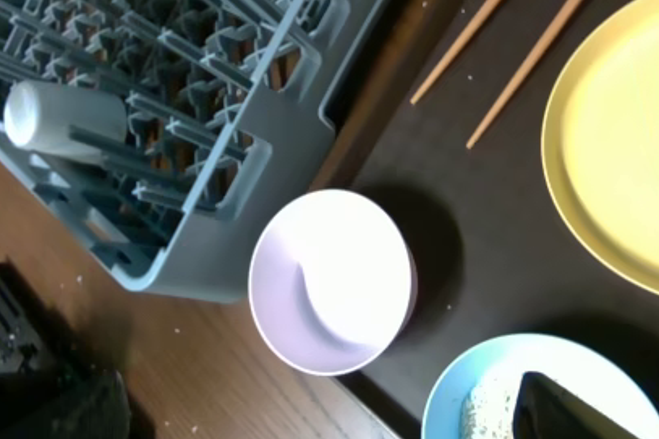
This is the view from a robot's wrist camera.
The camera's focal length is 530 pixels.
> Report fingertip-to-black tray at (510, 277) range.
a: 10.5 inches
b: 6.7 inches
a
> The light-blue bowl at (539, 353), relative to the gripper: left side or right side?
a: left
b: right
b
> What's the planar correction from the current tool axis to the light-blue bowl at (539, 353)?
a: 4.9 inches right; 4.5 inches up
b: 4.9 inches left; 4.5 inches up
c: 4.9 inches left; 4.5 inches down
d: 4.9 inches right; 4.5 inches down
d
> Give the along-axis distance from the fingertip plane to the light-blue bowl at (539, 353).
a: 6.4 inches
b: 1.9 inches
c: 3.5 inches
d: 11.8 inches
a
